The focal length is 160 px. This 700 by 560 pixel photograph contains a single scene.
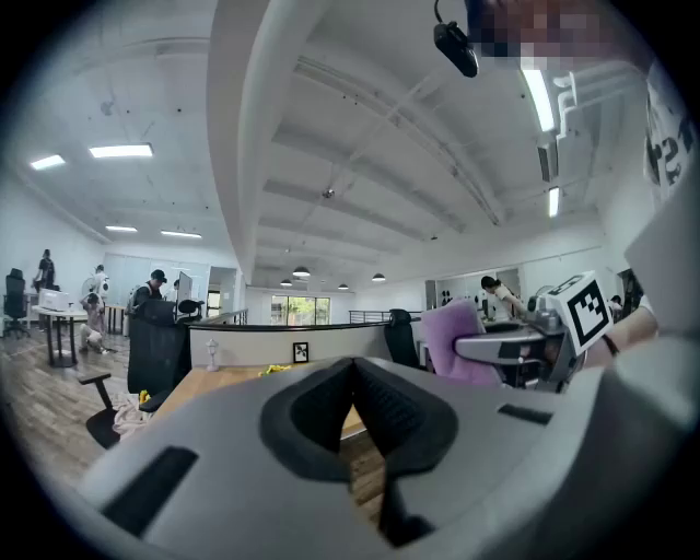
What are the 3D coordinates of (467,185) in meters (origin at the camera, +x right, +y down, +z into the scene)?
(2.289, -1.825, 2.588)

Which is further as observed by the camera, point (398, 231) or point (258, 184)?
point (398, 231)

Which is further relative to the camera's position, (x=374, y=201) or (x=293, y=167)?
(x=374, y=201)

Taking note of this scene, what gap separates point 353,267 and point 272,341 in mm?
5939

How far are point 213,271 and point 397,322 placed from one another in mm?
5520

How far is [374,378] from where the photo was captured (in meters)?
0.081

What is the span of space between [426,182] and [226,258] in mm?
5877

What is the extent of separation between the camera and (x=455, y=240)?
4999mm

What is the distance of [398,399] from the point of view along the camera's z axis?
0.062 m

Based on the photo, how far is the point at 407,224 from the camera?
4.896m

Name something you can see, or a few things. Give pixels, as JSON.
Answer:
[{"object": "plant", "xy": [276, 370]}]

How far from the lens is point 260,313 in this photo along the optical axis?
523.9 centimetres

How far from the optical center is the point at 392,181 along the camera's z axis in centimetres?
307.2

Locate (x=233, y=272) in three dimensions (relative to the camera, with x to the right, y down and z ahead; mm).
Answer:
(-3774, -159, 4623)

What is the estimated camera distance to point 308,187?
130.72 inches

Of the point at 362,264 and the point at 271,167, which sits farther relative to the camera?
the point at 362,264

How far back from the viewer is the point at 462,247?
190.80 inches

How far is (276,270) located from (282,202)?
10.384 ft
